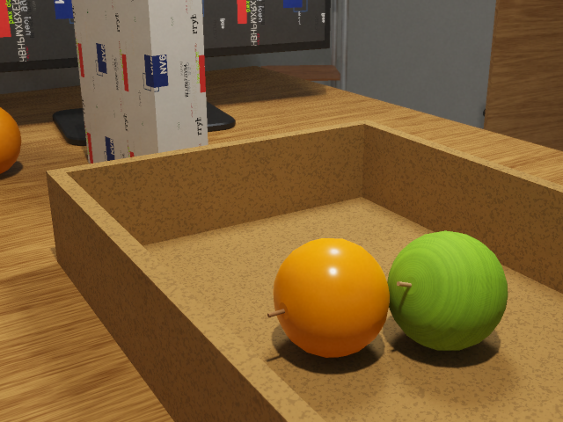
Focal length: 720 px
farther from lens, the spot at pixel (x=189, y=370) or the spot at pixel (x=22, y=205) ... the spot at pixel (x=22, y=205)
the spot at pixel (x=493, y=341) to the spot at pixel (x=470, y=52) dist ... 331.5 centimetres
which farther the spot at pixel (x=383, y=280) or the spot at pixel (x=374, y=149) ... the spot at pixel (x=374, y=149)
